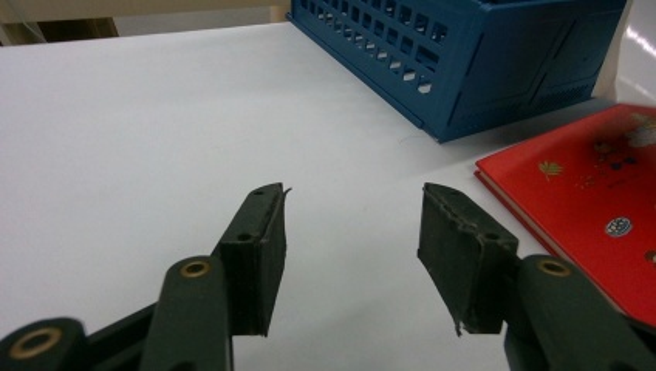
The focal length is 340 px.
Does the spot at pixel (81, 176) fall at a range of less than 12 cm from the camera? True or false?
False.
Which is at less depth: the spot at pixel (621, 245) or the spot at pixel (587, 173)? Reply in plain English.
That would be the spot at pixel (621, 245).
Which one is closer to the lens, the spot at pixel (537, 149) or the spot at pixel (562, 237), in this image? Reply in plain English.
That's the spot at pixel (562, 237).
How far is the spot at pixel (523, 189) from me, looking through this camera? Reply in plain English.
Close to 19.0 cm.
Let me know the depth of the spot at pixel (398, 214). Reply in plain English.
Depth: 18.9 cm.
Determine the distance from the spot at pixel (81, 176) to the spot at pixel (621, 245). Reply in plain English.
Straight line: 28.8 cm.
